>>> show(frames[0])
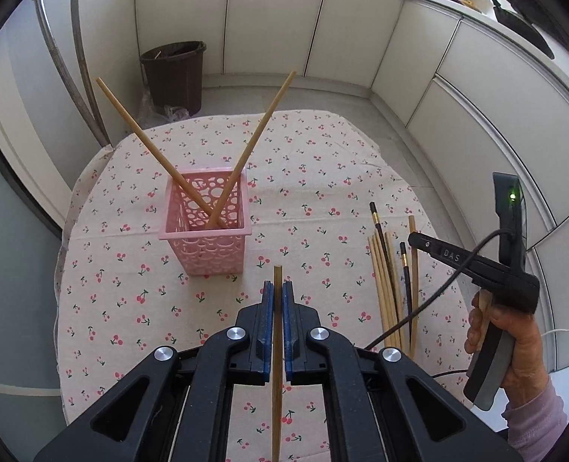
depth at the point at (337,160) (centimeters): 38.7
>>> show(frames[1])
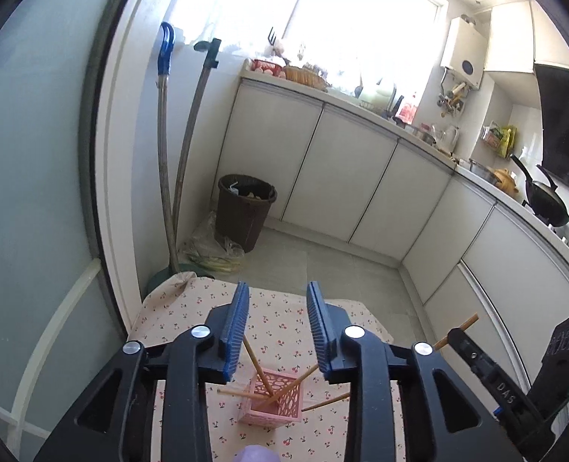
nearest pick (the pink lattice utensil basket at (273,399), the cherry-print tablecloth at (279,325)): pink lattice utensil basket
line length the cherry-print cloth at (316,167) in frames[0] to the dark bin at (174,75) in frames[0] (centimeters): 67.0
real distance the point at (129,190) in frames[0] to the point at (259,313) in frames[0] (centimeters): 32.8
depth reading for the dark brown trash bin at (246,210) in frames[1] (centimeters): 91.2
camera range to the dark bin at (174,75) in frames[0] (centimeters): 61.0
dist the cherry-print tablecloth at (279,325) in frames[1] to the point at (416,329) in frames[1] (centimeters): 89.6
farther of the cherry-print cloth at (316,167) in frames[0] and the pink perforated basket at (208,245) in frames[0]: cherry-print cloth
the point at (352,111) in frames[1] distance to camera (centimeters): 92.5
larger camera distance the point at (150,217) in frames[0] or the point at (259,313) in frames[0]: point at (150,217) in frames[0]
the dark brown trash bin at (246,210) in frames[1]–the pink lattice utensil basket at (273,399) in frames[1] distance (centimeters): 72.5
